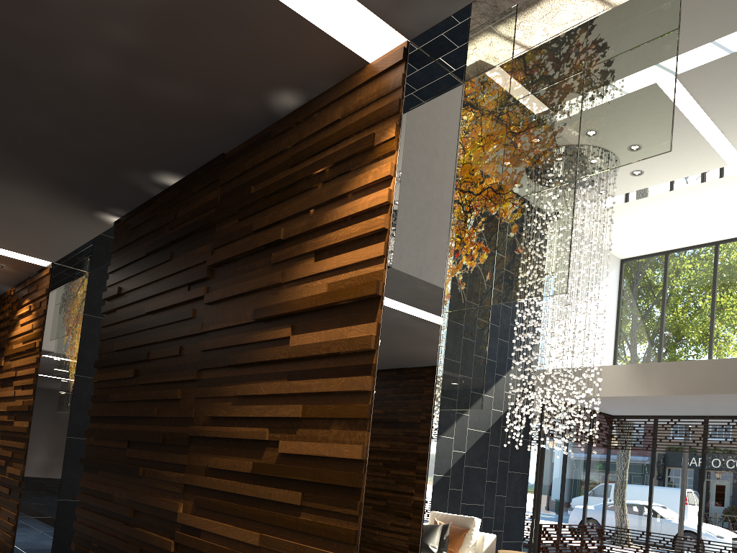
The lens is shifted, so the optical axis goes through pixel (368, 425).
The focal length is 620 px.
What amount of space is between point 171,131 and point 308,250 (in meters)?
1.15

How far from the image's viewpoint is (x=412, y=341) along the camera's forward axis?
2.22 meters

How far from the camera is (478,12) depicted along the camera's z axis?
2.03m

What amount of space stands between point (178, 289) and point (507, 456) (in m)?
7.43

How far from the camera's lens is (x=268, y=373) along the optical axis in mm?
2592

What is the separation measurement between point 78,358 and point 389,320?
435 cm

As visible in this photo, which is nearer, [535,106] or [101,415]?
[535,106]

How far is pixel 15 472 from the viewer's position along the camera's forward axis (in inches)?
212

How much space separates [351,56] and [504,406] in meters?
7.93

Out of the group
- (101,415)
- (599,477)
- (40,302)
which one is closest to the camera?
(101,415)

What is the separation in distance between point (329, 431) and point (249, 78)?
149cm

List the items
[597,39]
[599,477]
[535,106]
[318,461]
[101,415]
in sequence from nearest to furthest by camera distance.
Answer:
1. [318,461]
2. [597,39]
3. [535,106]
4. [101,415]
5. [599,477]

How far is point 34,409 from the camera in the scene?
210 inches

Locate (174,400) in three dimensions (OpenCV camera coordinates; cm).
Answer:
(-101, -13, 324)

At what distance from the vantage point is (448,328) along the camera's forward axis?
354 cm

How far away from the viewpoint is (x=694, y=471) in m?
10.9

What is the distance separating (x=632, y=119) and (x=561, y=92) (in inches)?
18.8

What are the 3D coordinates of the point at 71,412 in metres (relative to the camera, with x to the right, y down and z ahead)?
(-2.65, -0.12, 5.54)

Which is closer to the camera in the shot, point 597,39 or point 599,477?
point 597,39

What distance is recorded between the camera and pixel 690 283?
445 inches

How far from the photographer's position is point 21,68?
8.51 ft

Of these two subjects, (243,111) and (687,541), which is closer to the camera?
(243,111)

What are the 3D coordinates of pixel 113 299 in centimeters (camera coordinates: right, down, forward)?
(-170, -84, 413)
